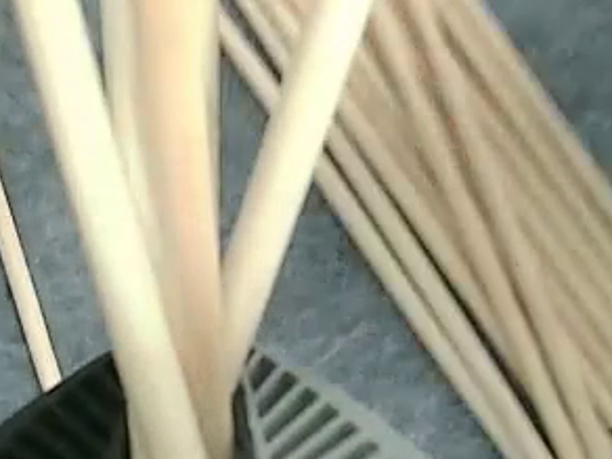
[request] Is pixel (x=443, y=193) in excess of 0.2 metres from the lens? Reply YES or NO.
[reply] YES
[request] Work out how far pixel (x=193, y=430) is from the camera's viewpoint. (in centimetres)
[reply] 11.1 centimetres
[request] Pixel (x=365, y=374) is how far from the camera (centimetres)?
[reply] 24.9 centimetres
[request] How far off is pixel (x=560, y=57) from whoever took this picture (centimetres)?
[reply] 25.6 centimetres
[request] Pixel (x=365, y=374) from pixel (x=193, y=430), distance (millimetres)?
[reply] 141 millimetres
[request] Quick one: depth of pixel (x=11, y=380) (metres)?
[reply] 0.241 metres
